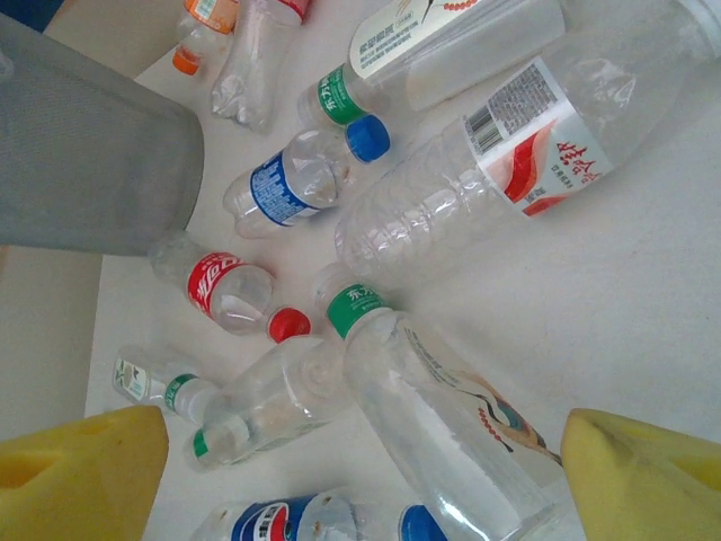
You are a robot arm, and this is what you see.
farther target (the spot at [688, 138], the spot at [261, 517]):
the spot at [261, 517]
the spot at [469, 480] distance from lens:
199 millimetres
point-to-point distance the spot at [608, 189]–the spot at [380, 426]:
178 millimetres
the spot at [430, 230] distance from lens:
252 millimetres
camera depth of the spot at [608, 189]:
238 millimetres
camera depth of the spot at [380, 426]:
241 millimetres
distance camera to the spot at [655, 330]:
216 millimetres
measured distance the spot at [655, 330] to the spot at [688, 138]:
97 millimetres
